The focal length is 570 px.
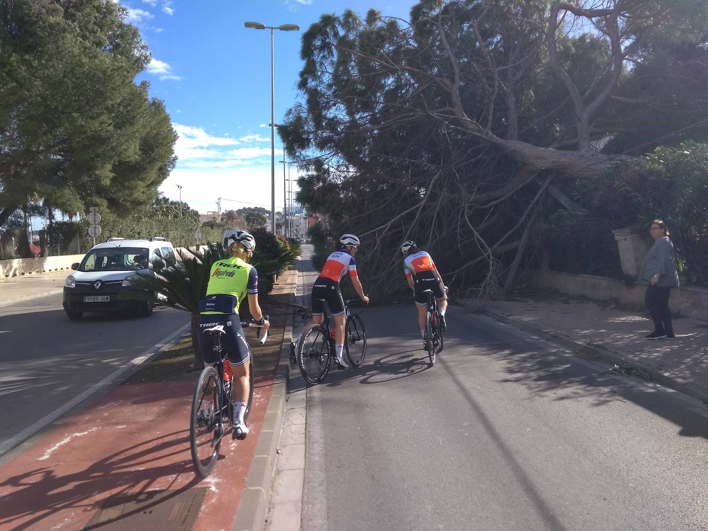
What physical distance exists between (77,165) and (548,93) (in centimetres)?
2095

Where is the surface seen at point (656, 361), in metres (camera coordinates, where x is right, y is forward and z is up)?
(3.98, 7.46, -1.26)

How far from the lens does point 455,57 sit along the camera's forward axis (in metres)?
16.0

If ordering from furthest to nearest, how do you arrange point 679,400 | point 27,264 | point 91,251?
1. point 27,264
2. point 91,251
3. point 679,400

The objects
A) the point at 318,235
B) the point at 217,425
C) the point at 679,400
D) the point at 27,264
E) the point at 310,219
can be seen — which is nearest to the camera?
the point at 217,425

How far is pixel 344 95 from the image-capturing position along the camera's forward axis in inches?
611

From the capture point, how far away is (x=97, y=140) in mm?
25797

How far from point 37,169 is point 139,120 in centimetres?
525

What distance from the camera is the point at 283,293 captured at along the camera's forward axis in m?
18.3

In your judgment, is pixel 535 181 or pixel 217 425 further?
pixel 535 181

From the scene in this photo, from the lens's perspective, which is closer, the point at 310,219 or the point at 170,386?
the point at 170,386

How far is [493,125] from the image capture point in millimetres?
16859

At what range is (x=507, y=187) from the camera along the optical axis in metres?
16.0

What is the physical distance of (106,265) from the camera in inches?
552

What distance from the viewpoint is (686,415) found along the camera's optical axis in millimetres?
5680

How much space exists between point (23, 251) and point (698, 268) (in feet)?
97.9

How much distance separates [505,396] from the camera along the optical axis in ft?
21.1

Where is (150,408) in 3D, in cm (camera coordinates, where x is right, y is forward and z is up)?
(-218, 605, -153)

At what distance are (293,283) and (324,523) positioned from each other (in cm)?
2045

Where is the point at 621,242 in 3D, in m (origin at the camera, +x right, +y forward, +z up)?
(5.97, 12.63, 0.52)

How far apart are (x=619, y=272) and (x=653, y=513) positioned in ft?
34.6

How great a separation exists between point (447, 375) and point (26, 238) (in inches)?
1123
